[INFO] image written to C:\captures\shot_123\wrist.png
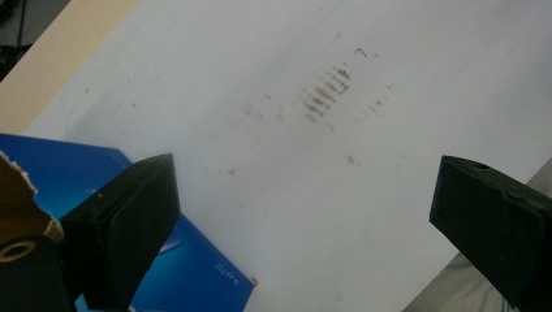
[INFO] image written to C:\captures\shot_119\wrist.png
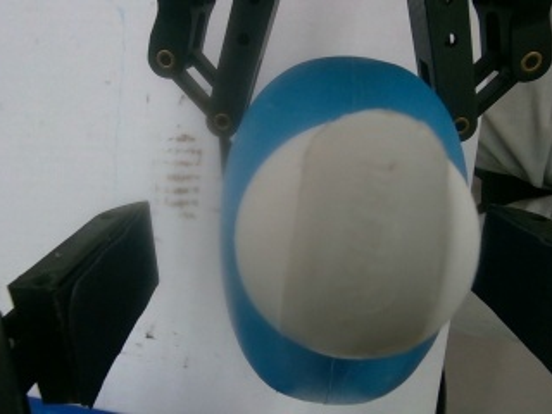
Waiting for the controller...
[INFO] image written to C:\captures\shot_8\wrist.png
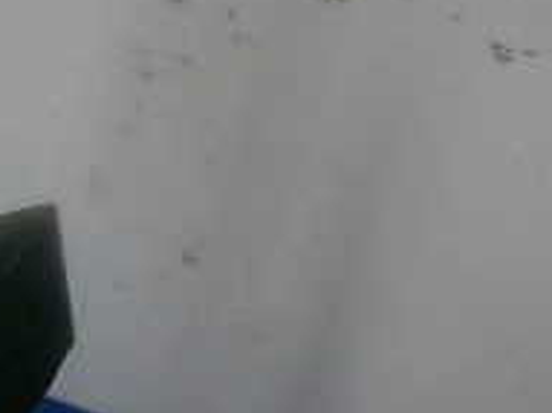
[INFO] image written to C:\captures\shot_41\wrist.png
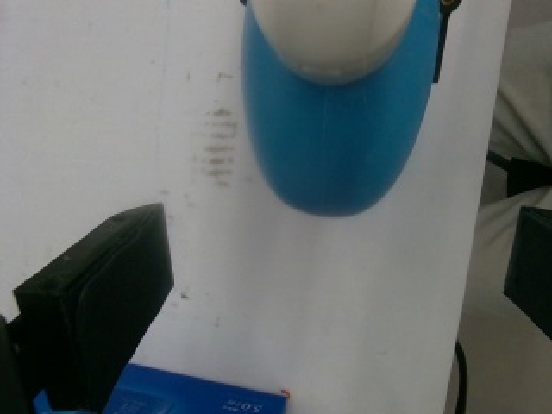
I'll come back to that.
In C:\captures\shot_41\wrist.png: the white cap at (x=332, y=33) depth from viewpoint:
7.0 centimetres
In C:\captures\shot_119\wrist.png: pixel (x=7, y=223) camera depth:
34.5 centimetres
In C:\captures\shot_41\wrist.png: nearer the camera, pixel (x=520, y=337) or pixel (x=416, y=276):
pixel (x=416, y=276)
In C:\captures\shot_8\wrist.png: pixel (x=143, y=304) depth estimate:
26.3 centimetres
